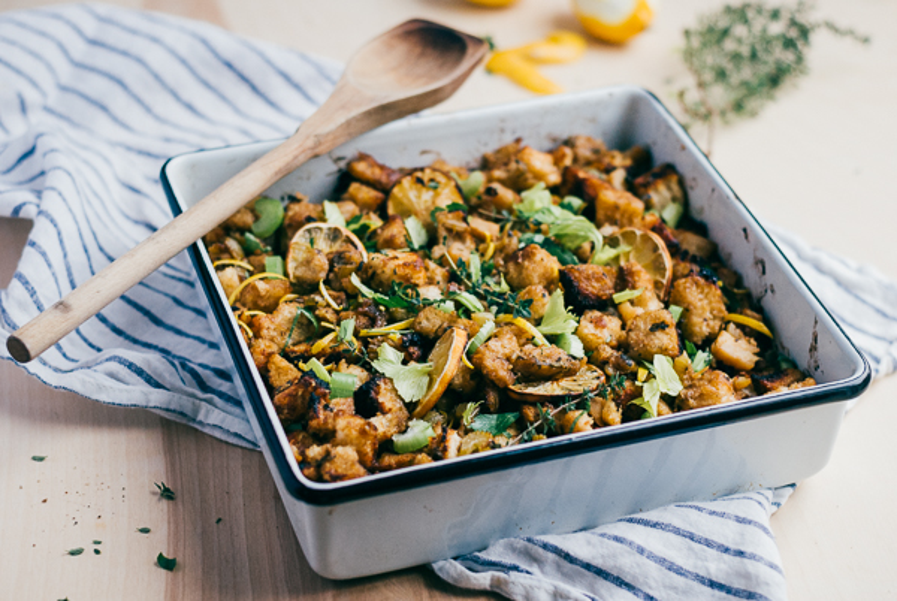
I'd like the distance from the camera to the square baking pan.
53.0 cm.
Next: the spot at x=685, y=165 or the roasted lemon slice near x=559, y=387, which is closer to the camera?
The roasted lemon slice near x=559, y=387.
What's the camera's distance to the spot at x=766, y=428?
55.3 cm.
